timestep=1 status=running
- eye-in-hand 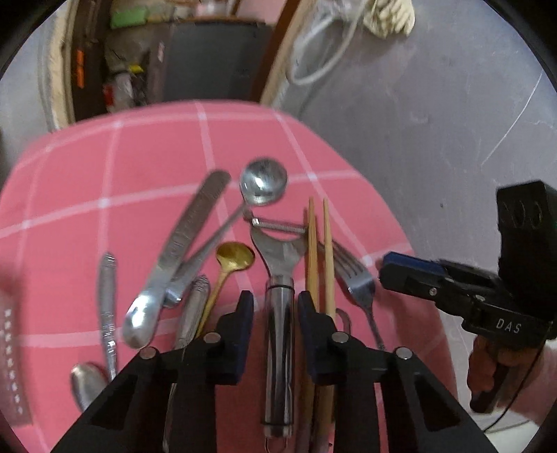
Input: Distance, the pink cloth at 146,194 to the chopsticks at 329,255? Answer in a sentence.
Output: The vector from the pink cloth at 146,194 to the chopsticks at 329,255 has a length of 15.6 centimetres.
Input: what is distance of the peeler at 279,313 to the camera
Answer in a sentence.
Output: The z-distance from the camera to the peeler at 279,313 is 12.4 centimetres.
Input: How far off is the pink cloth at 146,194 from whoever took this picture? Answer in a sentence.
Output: From the viewpoint of this photo, the pink cloth at 146,194 is 15.5 centimetres away.
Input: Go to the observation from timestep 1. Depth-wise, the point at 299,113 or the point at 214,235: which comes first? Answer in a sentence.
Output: Of the point at 299,113 and the point at 214,235, nearest the camera position is the point at 214,235.
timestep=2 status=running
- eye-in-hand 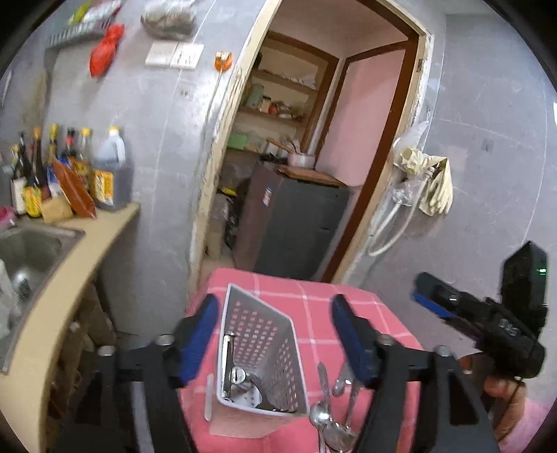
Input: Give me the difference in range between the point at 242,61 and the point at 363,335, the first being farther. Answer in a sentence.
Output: Along the optical axis, the point at 242,61 is offset behind the point at 363,335 by 39.8 centimetres.
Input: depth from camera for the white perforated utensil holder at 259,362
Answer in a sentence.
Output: From the lens, the white perforated utensil holder at 259,362 is about 24.9 centimetres away.
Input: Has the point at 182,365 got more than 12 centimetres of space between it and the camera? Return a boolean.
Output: False
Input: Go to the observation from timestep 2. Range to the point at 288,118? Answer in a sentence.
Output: The estimated depth of the point at 288,118 from the camera is 174.4 centimetres.
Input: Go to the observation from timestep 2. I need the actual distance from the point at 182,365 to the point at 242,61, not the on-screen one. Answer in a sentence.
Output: Measured in 3D, the distance from the point at 182,365 to the point at 242,61 is 73.2 centimetres.
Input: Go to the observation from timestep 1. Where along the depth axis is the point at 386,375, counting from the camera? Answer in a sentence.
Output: The distance from the camera to the point at 386,375 comes out to 6.4 centimetres.
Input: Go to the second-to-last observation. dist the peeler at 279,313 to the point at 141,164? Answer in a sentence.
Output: The peeler at 279,313 and the point at 141,164 are 17.7 centimetres apart.
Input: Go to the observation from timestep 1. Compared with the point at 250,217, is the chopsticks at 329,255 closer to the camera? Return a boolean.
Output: True
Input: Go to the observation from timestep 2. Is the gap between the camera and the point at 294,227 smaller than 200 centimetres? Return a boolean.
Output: True
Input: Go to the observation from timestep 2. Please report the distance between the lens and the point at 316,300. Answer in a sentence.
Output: The camera sees the point at 316,300 at a depth of 45.2 centimetres.
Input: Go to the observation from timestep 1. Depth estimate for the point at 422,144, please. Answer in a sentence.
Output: Along the camera's viewing axis, the point at 422,144 is 40.5 centimetres out.
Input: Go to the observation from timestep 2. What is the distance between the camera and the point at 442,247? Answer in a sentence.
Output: The point at 442,247 sits 65.4 centimetres from the camera.
